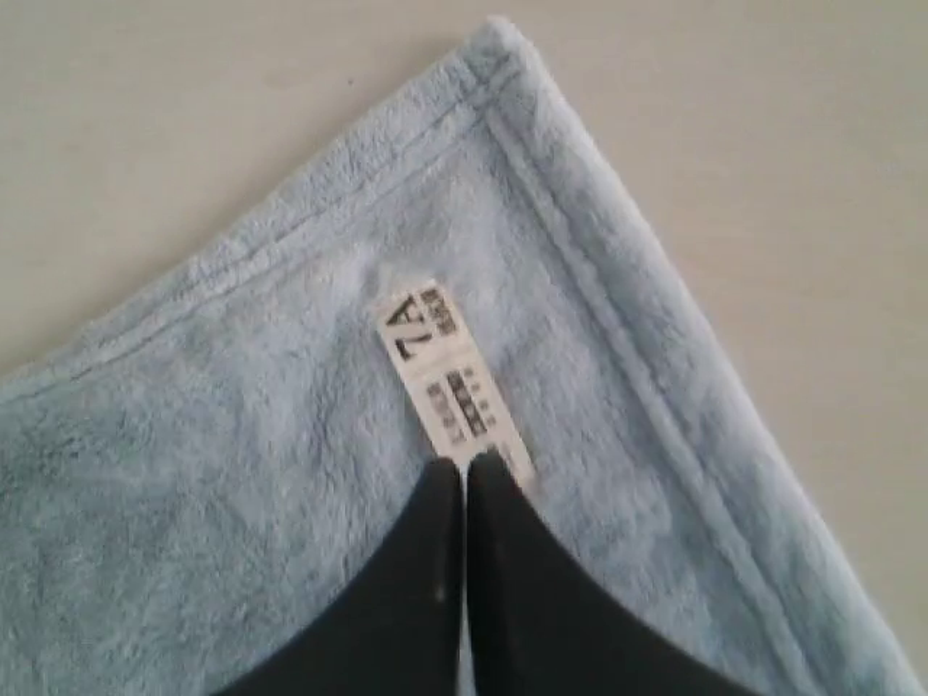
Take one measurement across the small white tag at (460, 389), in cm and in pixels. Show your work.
Real size ≈ 1.9 cm
Edge pixels: (417, 411), (490, 375)
Size in the image = √((490 - 417)² + (411 - 375)²) = 81 px
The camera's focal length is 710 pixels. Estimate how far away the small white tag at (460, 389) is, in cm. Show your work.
Distance = focal length · real size / size in the image = 710 · 1.9 / 81 = 16.7 cm
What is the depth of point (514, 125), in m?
0.177
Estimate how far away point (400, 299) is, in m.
0.175
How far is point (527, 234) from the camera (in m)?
0.172
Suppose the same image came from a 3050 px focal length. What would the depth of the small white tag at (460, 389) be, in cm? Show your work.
Distance = focal length · real size / size in the image = 3050 · 1.9 / 81 = 71.5 cm
